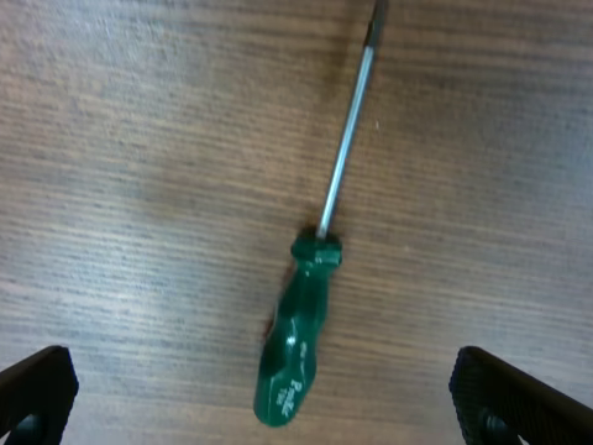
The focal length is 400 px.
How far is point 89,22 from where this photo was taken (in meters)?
0.102

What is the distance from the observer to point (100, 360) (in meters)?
0.145

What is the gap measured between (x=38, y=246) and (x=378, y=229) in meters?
0.111

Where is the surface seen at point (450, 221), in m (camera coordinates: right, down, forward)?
(0.049, 0.000, 0.132)

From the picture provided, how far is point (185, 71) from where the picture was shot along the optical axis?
0.356 feet

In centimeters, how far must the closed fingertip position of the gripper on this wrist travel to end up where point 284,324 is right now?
3.2

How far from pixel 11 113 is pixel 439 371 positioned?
170 millimetres

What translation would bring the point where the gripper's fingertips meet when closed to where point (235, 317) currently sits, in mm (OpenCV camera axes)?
(-14, 0, 47)

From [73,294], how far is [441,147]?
130 millimetres

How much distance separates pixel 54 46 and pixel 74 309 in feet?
0.283

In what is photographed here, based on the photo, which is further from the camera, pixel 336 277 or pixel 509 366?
pixel 336 277

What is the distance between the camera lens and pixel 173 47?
10.6cm

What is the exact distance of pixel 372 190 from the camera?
0.415ft

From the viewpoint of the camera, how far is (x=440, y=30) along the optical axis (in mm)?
110

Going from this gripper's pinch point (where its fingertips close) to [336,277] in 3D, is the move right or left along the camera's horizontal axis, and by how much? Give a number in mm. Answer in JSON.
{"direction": "right", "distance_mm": 21}

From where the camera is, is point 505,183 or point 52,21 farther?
point 505,183

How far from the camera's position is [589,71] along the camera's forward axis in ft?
0.383

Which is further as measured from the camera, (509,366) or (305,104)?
(305,104)

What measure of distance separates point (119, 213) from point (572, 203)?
14.4cm

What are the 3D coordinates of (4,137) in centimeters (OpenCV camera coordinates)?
(-8.6, -2.5, 11.1)

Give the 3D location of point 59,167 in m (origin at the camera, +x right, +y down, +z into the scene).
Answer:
(-0.072, -0.017, 0.116)

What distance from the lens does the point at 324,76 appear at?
112mm

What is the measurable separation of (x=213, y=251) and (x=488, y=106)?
94 millimetres

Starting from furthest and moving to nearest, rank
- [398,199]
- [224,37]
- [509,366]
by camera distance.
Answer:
[398,199]
[224,37]
[509,366]

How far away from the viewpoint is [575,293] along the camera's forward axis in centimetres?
14.7

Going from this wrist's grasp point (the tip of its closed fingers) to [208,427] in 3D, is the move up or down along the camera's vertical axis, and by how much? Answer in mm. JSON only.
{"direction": "down", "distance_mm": 50}

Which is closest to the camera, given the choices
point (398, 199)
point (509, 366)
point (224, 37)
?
point (509, 366)
